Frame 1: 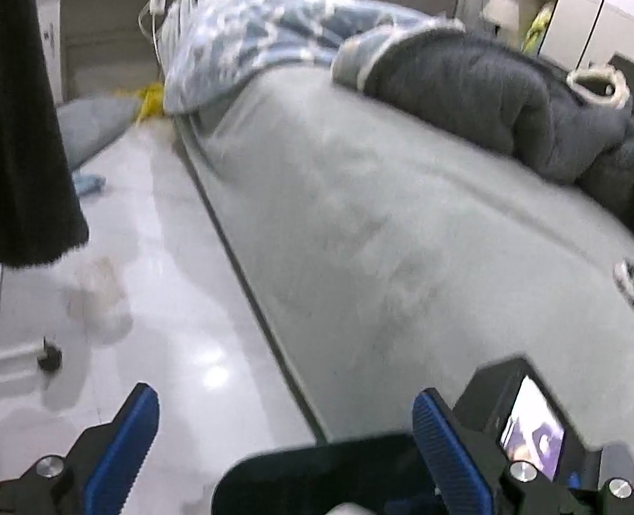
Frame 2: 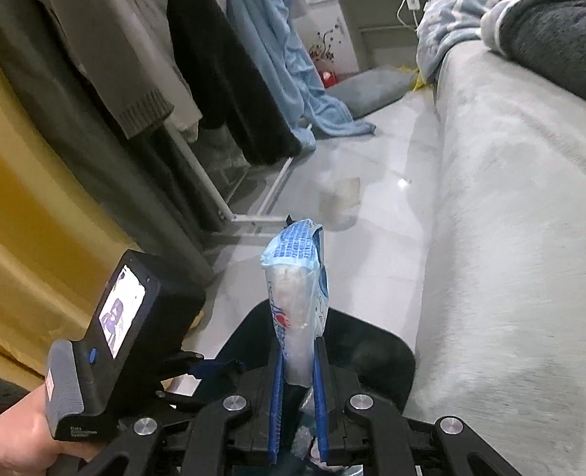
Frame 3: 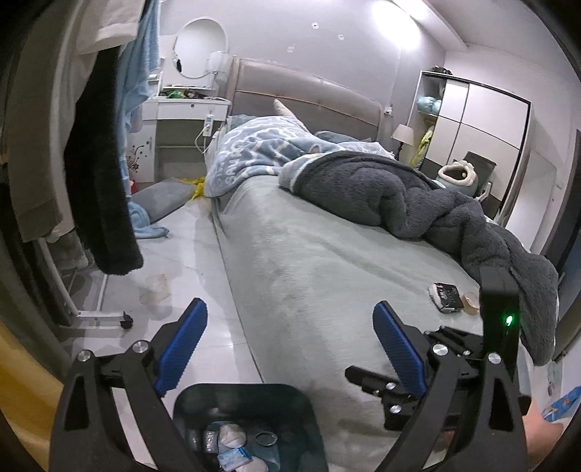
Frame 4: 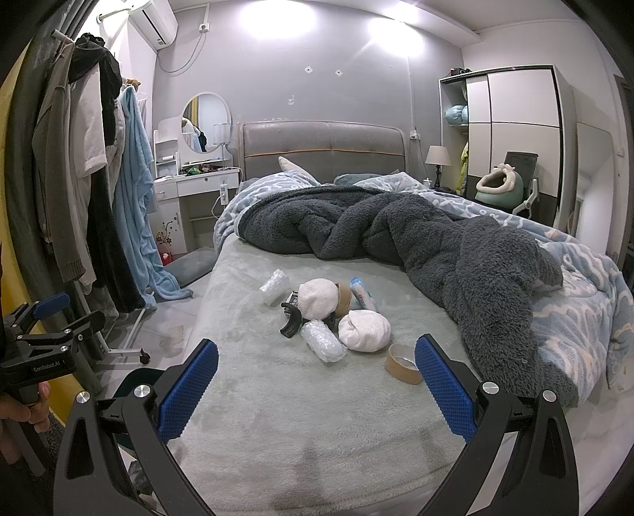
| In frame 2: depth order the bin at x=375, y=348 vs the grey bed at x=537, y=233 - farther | the bin |
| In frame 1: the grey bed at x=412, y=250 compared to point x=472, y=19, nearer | the grey bed at x=412, y=250 |
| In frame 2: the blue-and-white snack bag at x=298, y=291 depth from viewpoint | 0.094 m |
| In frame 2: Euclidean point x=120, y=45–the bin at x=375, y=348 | 0.539 m |
